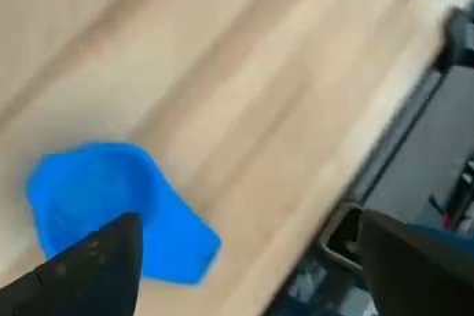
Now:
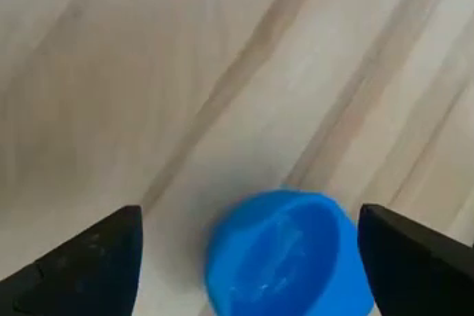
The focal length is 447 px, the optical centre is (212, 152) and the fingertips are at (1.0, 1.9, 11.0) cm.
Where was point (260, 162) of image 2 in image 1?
[99, 122]
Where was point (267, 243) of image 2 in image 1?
[83, 174]
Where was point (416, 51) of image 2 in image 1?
[249, 63]
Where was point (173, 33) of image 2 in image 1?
out of view
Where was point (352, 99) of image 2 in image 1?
[189, 89]
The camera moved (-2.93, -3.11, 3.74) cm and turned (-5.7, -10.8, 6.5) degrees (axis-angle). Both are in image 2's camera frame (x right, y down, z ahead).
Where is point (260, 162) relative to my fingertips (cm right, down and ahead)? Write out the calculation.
Match in image 1: (99, 122)
Lens distortion: small
With the camera's turn undone = (99, 122) rotated by (5.7, 10.8, -6.5) degrees = (180, 87)
Parallax in x = 180 − 260 = -80 px
Pixels from centre = 180 − 212 = -32 px
Depth = (focal length × move right − pixels from centre × move ahead) / parallax = (447 × (-2.93) − (-32) × 3.74) / (-80) = (-1309.71 − (-119.68)) / (-80) = -1190.03 / (-80) = 14.9 cm
Right of the camera = (x − centre x) × depth / focal length = (260 − 212) × 14.9 / 447 = 1.6 cm
Down from the camera = (y − centre y) × depth / focal length = (162 − 152) × 14.9 / 447 = 0.3 cm
From the fingertips = (right, down, depth) − fingertips = (1.6, 0.3, 14.9) − (1.0, 1.9, 11.0) = (0.6, -1.6, 3.9) cm
Would the fingertips close on that exact spot? no
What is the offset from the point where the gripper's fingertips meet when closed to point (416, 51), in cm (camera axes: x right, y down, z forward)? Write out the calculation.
Match in image 1: (249, 63)
Lens distortion: small
With the camera's turn undone = (249, 63) rotated by (5.7, 10.8, -6.5) degrees = (325, 3)
Parallax in x = 325 − 416 = -91 px
Pixels from centre = 325 − 212 = 113 px
Depth = (focal length × move right − pixels from centre × move ahead) / parallax = (447 × (-2.93) − 113 × 3.74) / (-91) = (-1309.71 − 422.62) / (-91) = -1732.33 / (-91) = 19.0 cm
Right of the camera = (x − centre x) × depth / focal length = (416 − 212) × 19.0 / 447 = 8.7 cm
Down from the camera = (y − centre y) × depth / focal length = (51 − 152) × 19.0 / 447 = -4.3 cm
From the fingertips = (right, down, depth) − fingertips = (8.7, -4.3, 19.0) − (1.0, 1.9, 11.0) = (7.7, -6.2, 8.0) cm
Would the fingertips close on that exact spot? no
